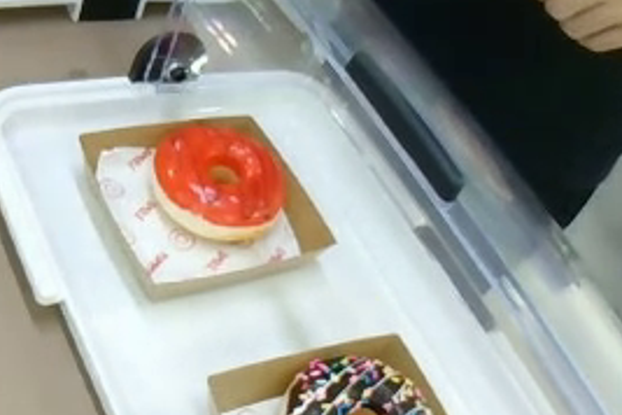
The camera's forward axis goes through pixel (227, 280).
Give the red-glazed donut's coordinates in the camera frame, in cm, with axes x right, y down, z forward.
(-0.6, -6.8, 56.7)
